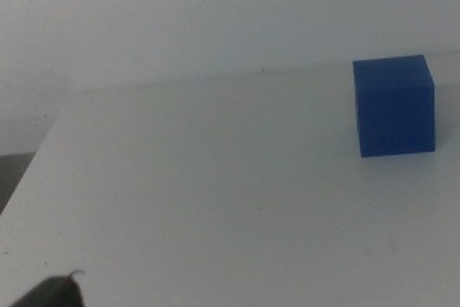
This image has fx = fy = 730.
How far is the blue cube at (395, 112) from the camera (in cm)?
51.5
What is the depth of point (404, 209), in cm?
46.0
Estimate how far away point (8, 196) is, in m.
0.63
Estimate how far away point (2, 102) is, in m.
0.68
